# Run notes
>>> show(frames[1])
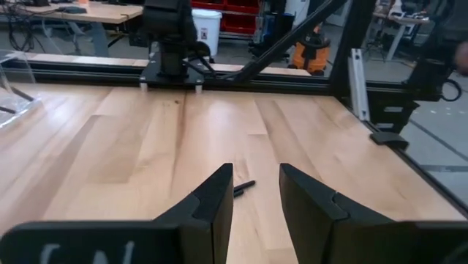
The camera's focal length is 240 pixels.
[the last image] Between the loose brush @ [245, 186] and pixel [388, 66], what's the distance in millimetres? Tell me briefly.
About 4265 millimeters apart.

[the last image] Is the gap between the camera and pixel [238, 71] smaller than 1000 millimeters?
yes

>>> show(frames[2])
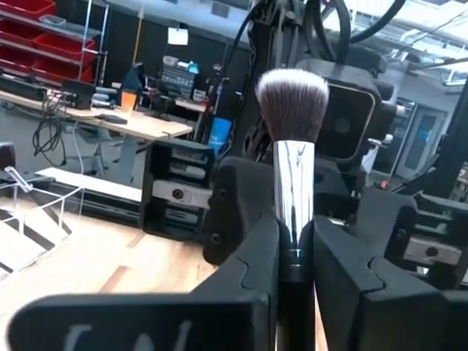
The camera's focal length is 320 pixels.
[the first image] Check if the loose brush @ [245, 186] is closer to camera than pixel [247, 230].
no

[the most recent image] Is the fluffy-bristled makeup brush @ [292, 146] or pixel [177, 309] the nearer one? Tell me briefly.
Pixel [177, 309] is closer to the camera.

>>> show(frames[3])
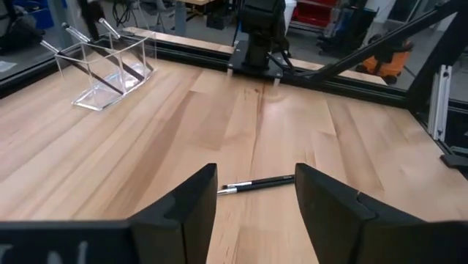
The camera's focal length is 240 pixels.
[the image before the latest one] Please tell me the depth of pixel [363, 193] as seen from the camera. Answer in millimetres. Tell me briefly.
The depth is 152 millimeters.

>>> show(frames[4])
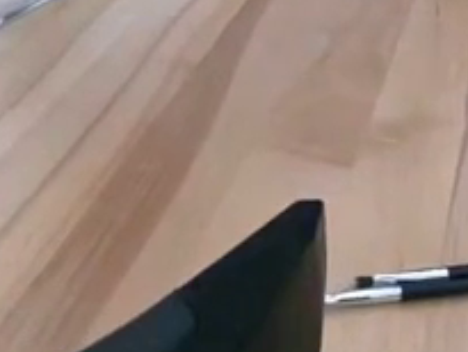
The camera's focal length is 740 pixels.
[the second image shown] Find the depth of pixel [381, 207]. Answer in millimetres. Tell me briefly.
Looks like 149 millimeters.

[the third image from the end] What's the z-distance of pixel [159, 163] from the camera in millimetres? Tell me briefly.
The camera is 182 millimeters from pixel [159, 163].

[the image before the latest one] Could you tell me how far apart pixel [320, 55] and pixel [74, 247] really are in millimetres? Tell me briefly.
Somewhere around 3481 millimeters.

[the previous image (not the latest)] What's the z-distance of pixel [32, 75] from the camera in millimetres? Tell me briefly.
Around 402 millimeters.

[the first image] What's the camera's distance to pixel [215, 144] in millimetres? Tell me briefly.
That's 345 millimeters.

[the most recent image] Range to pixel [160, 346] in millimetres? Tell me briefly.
Maybe 69 millimeters.

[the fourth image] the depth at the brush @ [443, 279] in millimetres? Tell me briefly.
Close to 285 millimeters.

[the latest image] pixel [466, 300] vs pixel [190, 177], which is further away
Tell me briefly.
I think pixel [190, 177].

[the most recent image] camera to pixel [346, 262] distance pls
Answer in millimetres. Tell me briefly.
I'd estimate 296 millimeters.

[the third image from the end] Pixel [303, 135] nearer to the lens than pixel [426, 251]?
yes

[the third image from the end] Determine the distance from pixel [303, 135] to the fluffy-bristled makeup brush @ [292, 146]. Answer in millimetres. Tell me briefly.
Just about 6 millimeters.

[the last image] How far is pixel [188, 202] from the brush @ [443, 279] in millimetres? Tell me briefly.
My estimate is 109 millimeters.

